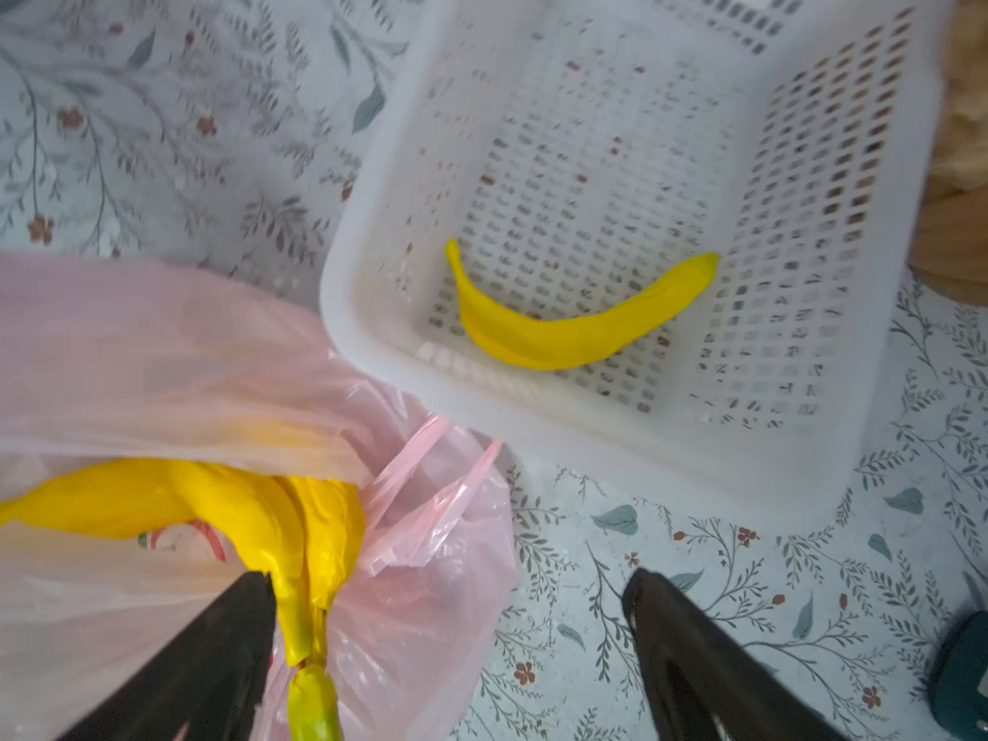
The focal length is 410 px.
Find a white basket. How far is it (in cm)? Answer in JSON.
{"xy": [599, 137], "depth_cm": 31.7}
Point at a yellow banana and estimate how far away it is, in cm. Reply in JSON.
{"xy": [529, 343], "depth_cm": 28.1}
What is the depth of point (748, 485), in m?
0.212
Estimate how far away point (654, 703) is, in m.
0.088
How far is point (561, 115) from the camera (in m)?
0.315
